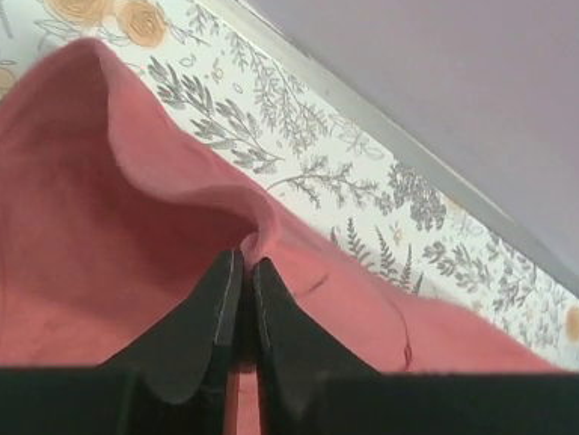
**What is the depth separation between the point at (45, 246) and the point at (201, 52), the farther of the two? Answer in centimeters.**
The range offset of the point at (201, 52) beyond the point at (45, 246) is 7.3 cm.

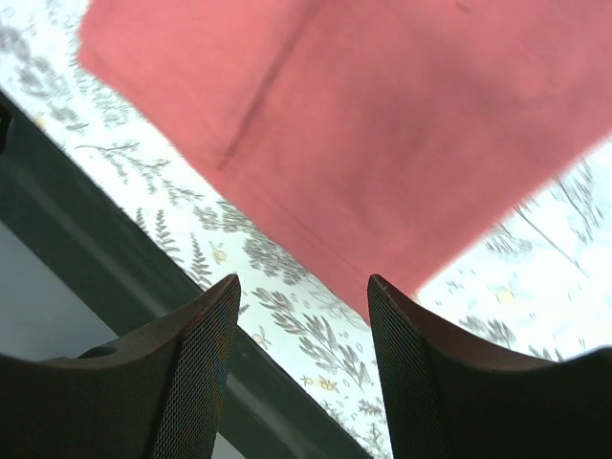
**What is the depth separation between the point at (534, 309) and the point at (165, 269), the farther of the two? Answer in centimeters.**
The range offset of the point at (165, 269) beyond the point at (534, 309) is 8.8 cm.

